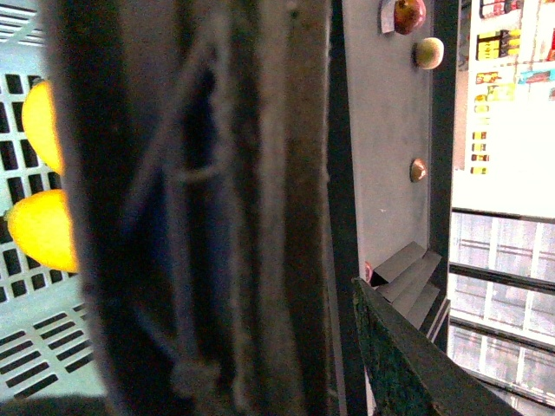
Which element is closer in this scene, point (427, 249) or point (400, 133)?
point (400, 133)

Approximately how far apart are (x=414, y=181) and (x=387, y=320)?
1056mm

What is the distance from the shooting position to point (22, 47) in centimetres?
25.4

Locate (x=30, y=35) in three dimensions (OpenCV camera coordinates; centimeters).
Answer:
(-18.0, -13.0, 25.1)

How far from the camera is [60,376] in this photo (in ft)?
0.77

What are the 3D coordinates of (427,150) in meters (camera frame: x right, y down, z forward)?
(0.512, -0.212, 1.170)

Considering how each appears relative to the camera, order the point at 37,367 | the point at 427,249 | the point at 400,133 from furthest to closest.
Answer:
the point at 427,249, the point at 400,133, the point at 37,367

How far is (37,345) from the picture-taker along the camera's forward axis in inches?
10.32

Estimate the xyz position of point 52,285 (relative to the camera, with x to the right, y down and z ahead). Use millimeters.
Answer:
(-189, 61, 289)

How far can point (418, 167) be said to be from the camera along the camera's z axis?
104.9cm

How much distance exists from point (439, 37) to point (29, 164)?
3.973ft

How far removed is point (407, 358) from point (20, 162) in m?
0.31

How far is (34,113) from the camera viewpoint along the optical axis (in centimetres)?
24.4

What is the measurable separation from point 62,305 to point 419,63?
1.03 m

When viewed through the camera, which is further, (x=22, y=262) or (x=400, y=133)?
(x=400, y=133)

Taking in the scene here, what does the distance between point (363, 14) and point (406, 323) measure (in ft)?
2.44

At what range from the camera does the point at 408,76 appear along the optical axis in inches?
36.59

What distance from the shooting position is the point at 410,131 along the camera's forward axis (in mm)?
990

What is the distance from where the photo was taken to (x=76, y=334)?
10.89 inches

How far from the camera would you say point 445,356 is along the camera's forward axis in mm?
71

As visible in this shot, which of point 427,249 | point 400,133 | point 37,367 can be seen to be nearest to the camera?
point 37,367

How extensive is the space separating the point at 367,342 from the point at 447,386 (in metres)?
0.03

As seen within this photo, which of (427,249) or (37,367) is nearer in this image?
(37,367)
